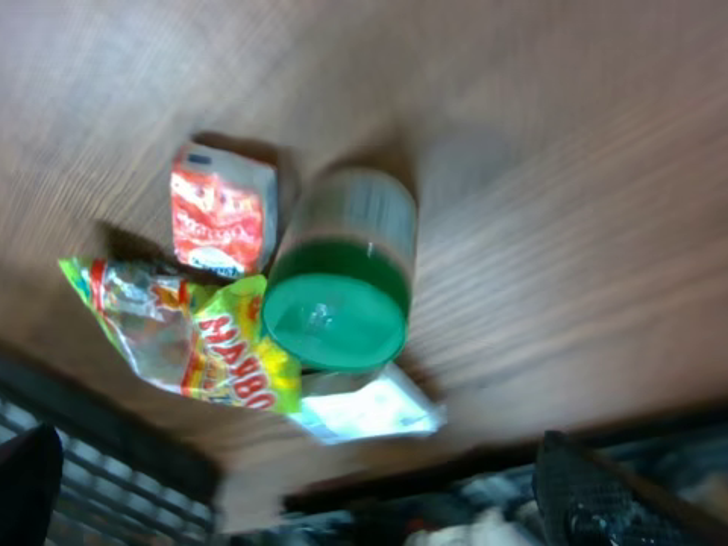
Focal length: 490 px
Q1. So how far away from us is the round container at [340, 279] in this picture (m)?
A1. Somewhere near 0.196 meters.

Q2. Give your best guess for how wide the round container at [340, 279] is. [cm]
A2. It measures about 6.0 centimeters.

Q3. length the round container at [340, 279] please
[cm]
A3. I'd guess 9.9 centimeters.

